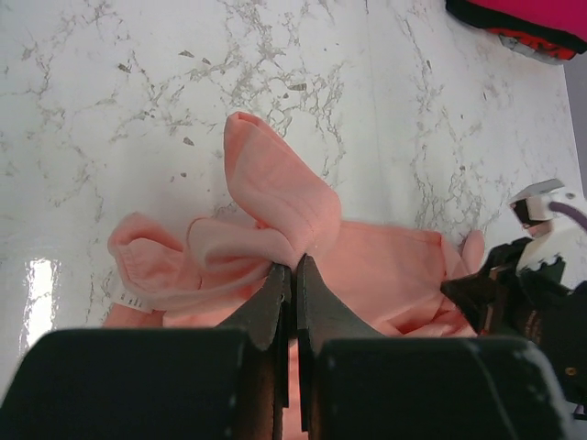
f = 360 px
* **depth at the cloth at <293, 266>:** 13 cm
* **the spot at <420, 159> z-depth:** 49 cm
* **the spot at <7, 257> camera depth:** 27 cm
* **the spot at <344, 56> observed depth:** 45 cm
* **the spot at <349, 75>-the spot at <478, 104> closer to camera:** the spot at <349, 75>
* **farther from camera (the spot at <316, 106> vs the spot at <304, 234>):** the spot at <316, 106>
